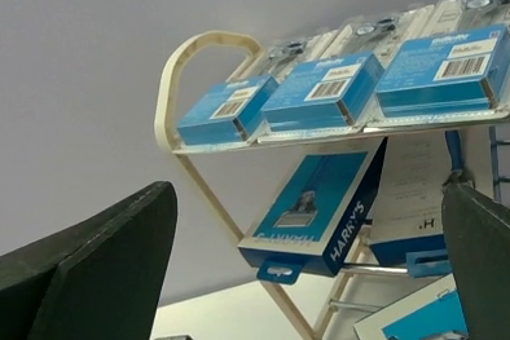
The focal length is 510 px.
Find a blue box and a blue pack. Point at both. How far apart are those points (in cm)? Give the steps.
Blue box: pixel (454, 71), depth: about 32.8 cm
Blue pack: pixel (325, 93), depth: about 38.6 cm
Offset in the image plane: about 8.2 cm
Depth offset = 38.6 - 32.8 = 5.8 cm
Total distance = sqrt(offset in the image plane^2 + depth offset^2) = sqrt(8.2^2 + 5.8^2) = 10.0 cm
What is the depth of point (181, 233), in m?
0.79
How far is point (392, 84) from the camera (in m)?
0.35
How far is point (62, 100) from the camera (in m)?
0.68
